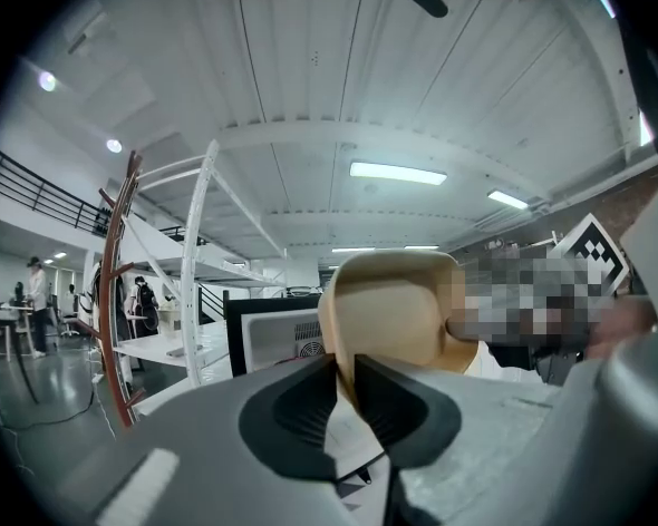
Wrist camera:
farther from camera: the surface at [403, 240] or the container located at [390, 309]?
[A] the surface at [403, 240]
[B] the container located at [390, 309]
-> A
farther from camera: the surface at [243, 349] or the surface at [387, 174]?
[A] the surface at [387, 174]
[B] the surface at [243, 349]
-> A
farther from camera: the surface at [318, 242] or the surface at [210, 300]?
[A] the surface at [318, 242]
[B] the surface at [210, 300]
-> A
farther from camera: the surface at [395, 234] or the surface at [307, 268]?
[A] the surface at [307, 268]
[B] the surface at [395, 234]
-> A
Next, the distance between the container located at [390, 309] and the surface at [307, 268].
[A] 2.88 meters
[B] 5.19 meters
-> B
